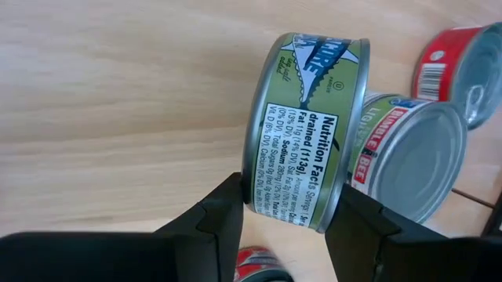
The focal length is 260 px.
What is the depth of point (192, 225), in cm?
6.4
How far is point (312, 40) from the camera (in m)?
0.091
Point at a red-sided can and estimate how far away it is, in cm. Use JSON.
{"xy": [463, 62], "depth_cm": 18.9}
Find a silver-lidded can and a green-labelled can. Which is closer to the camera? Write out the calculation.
Silver-lidded can: at (409, 157), depth ≈ 13.6 cm
Green-labelled can: at (302, 129), depth ≈ 8.3 cm
Compare the depths: 8.3 < 13.6
Closer to the camera: green-labelled can
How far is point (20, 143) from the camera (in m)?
0.112
